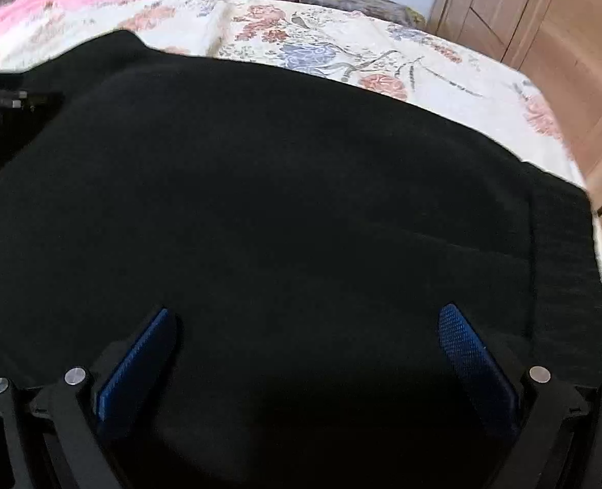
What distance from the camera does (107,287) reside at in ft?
0.370

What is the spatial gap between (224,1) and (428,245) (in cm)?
44.0

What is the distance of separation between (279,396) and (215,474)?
0.123ft

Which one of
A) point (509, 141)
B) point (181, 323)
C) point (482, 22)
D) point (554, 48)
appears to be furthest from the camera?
point (482, 22)

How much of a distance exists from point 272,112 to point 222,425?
0.152m

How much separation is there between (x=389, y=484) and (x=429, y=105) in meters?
0.260

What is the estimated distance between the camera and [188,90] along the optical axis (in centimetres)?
16.9

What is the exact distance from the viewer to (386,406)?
96 millimetres

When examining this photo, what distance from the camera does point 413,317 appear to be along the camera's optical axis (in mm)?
113

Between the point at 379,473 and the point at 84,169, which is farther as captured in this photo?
the point at 84,169

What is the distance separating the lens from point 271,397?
0.098 m

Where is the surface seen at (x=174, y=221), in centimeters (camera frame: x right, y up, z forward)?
(-5.5, 0.9, 12.9)

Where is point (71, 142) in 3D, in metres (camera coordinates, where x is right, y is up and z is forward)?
(-0.143, 0.059, 0.150)

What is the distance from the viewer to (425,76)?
26.1 centimetres

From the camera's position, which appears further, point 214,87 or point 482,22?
point 482,22

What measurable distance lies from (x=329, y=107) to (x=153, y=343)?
0.146m

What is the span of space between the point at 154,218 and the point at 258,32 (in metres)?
0.267

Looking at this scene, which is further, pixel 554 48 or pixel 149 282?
pixel 554 48

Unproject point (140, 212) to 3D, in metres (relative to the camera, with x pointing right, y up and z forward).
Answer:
(-0.073, 0.013, 0.130)

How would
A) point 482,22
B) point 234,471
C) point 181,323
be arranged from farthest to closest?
point 482,22 > point 181,323 > point 234,471

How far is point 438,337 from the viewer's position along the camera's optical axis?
0.357ft

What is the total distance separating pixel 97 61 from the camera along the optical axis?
0.632ft

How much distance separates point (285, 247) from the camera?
0.412 feet
